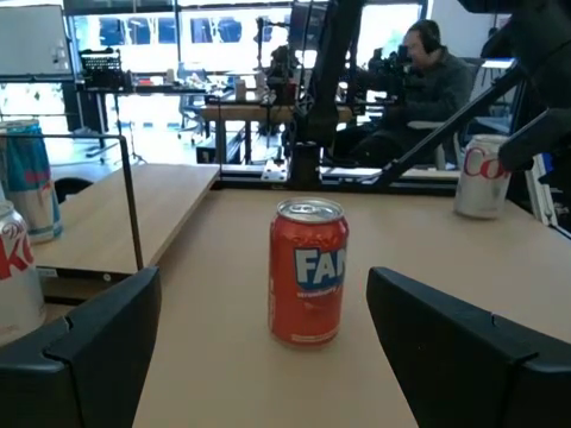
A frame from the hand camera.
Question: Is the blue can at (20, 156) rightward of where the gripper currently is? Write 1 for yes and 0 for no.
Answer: 0

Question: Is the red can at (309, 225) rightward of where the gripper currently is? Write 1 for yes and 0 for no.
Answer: 1

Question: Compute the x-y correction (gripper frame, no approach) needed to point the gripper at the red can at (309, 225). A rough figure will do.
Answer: Right by 5 cm; down by 5 cm.

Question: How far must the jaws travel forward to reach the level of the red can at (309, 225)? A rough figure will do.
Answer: About 18 cm.

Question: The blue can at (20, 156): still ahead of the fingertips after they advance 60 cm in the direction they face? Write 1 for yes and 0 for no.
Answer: 0

